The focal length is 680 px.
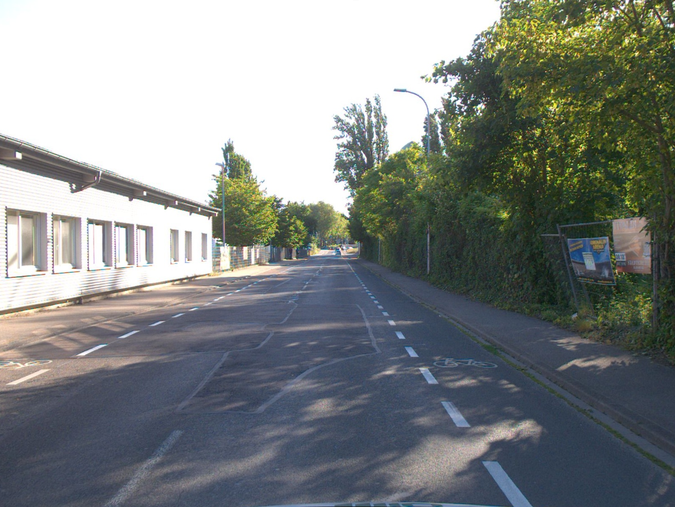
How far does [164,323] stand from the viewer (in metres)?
15.2

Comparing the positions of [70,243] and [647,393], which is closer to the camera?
[647,393]

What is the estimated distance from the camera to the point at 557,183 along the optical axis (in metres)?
17.4

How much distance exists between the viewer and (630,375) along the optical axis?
322 inches

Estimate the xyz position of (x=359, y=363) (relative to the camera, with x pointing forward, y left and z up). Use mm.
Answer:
(9722, -320, -1486)

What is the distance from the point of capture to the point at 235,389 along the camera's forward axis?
25.4 feet

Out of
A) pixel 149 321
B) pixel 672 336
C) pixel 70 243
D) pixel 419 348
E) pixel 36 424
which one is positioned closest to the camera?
pixel 36 424

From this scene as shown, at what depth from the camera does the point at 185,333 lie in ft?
43.0

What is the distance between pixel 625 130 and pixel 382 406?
20.8 feet

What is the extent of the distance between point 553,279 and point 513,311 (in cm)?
124

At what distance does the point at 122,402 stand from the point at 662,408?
18.1ft

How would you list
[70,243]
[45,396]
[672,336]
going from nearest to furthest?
1. [45,396]
2. [672,336]
3. [70,243]

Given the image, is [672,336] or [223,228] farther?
[223,228]

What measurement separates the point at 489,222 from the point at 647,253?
10733mm

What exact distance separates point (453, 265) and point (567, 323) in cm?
1260

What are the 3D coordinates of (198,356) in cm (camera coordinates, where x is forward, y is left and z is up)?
(1038, 211, -149)

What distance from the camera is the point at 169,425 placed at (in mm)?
6222

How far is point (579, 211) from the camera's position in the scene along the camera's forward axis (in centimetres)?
1501

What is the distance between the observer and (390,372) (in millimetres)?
8865

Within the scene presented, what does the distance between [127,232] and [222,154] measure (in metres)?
51.2

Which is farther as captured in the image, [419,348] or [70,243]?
[70,243]

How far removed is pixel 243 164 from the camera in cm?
7633

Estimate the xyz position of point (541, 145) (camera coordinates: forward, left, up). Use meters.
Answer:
(15.13, -4.56, 2.30)
